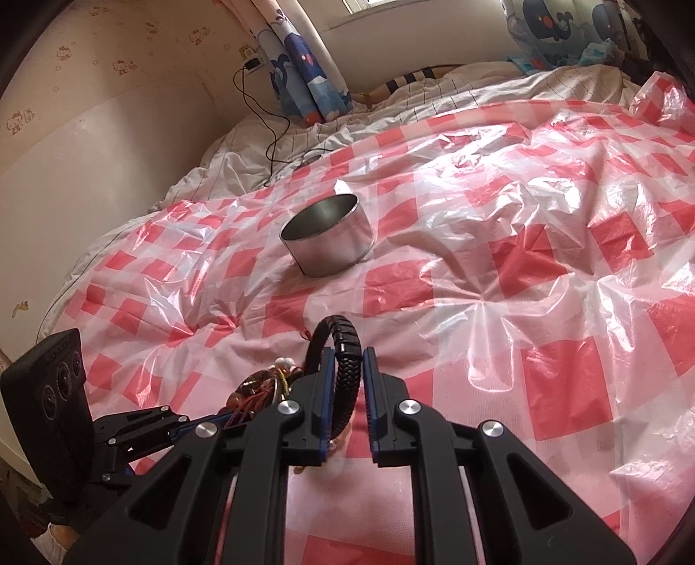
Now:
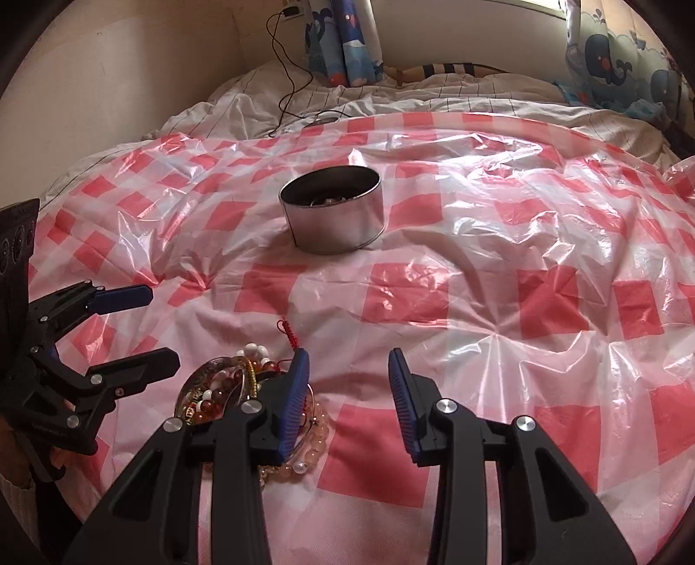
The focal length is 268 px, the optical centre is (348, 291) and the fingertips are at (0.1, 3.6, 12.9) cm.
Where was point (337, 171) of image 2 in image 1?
[324, 202]
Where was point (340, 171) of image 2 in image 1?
[326, 202]
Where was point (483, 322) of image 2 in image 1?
[468, 294]
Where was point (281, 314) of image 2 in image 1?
[299, 329]
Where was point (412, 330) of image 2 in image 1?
[404, 314]
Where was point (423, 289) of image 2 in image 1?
[409, 280]
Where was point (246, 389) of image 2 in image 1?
[279, 392]
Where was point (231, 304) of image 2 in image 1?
[259, 332]
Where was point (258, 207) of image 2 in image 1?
[266, 250]
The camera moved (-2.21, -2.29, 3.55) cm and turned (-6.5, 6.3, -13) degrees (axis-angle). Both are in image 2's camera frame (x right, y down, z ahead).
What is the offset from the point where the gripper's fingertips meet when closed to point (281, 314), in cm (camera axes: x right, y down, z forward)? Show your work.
In image 1: (299, 329)
Lens distortion: small
Corrected for the turn = (299, 329) rotated by (6.5, -6.3, 13) degrees = (264, 284)
Disparity in y = 284 − 314 = -30 px
Pixels from centre = 284 − 291 = -7 px
Depth = (focal length × move down − pixels from centre × move ahead) ÷ disparity = (268 × (-2.29) − (-7) × 3.55) ÷ (-30) = (-613.72 − (-24.85)) ÷ (-30) = -588.87 ÷ (-30) = 19.6 cm
Right of the camera = (x − centre x) × depth ÷ focal length = (281 − 348) × 19.6 ÷ 268 = -4.9 cm
Down from the camera = (y − centre y) × depth ÷ focal length = (314 − 291) × 19.6 ÷ 268 = 1.7 cm
Offset = (right, down, depth) − fingertips = (-4.9, 1.7, 19.6) − (0.1, 3.6, 12.9) = (-5.0, -1.9, 6.7) cm
Would the fingertips close on that exact spot? no
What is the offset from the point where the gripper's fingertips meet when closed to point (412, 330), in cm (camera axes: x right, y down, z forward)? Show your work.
In image 1: (404, 314)
Lens distortion: small
Corrected for the turn = (404, 314) rotated by (6.5, -6.3, 13) degrees = (371, 292)
Disparity in x = 371 − 412 = -41 px
Pixels from centre = 371 − 348 = 23 px
Depth = (focal length × move right − pixels from centre × move ahead) ÷ disparity = (268 × (-2.21) − 23 × 3.55) ÷ (-41) = (-592.28 − 81.65) ÷ (-41) = -673.93 ÷ (-41) = 16.4 cm
Right of the camera = (x − centre x) × depth ÷ focal length = (412 − 348) × 16.4 ÷ 268 = 3.9 cm
Down from the camera = (y − centre y) × depth ÷ focal length = (330 − 291) × 16.4 ÷ 268 = 2.4 cm
Offset = (right, down, depth) − fingertips = (3.9, 2.4, 16.4) − (0.1, 3.6, 12.9) = (3.8, -1.2, 3.5) cm
Would the fingertips close on that exact spot? no
